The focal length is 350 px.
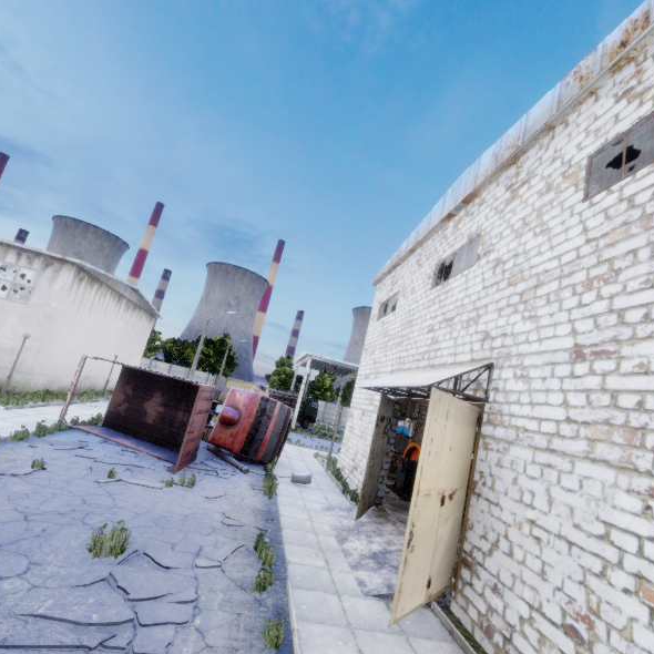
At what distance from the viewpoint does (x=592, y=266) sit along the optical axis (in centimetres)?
622

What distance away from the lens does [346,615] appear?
622 centimetres

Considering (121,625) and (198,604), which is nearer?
(121,625)

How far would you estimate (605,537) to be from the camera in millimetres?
4709

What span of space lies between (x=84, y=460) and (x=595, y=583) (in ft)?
43.7

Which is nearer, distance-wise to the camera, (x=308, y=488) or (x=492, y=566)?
(x=492, y=566)

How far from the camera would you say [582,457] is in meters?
5.37

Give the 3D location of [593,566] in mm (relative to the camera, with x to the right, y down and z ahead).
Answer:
(3685, 3322, 4750)

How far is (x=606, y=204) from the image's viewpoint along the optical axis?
6.29 metres

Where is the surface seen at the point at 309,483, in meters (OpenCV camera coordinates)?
(-0.71, 6.63, 14.77)

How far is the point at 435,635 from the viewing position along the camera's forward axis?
6230 mm

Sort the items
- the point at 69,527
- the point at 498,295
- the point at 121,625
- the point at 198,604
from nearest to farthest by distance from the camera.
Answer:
1. the point at 121,625
2. the point at 198,604
3. the point at 69,527
4. the point at 498,295

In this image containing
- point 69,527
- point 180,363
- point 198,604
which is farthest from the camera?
point 180,363

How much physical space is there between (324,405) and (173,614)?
59047 mm

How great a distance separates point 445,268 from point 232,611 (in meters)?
15.2

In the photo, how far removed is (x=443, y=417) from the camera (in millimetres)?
6654

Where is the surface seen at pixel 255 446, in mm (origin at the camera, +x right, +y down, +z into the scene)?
(-3319, 5590, 16460)

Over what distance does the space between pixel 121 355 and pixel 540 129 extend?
108 ft

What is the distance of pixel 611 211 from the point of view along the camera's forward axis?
6.16m

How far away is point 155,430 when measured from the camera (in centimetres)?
1548

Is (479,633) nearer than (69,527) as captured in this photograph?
Yes

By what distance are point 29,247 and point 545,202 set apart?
2494 centimetres

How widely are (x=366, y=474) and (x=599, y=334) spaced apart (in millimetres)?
7378
